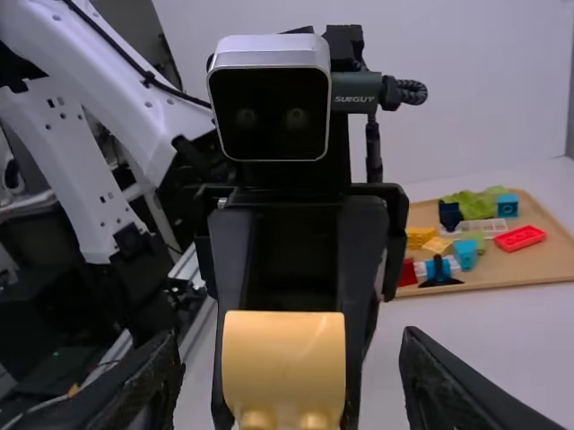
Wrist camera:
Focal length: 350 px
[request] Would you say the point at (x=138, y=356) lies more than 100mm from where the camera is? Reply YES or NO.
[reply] NO
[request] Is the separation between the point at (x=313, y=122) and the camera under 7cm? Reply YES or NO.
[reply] NO
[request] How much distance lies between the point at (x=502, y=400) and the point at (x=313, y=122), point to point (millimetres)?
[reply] I'd say 95mm.
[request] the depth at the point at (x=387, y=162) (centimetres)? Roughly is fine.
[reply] 79cm from the camera.
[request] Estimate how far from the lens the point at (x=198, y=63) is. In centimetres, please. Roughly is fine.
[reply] It's 75cm away.
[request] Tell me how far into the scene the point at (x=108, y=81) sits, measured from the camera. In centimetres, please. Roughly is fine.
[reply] It's about 26cm away.
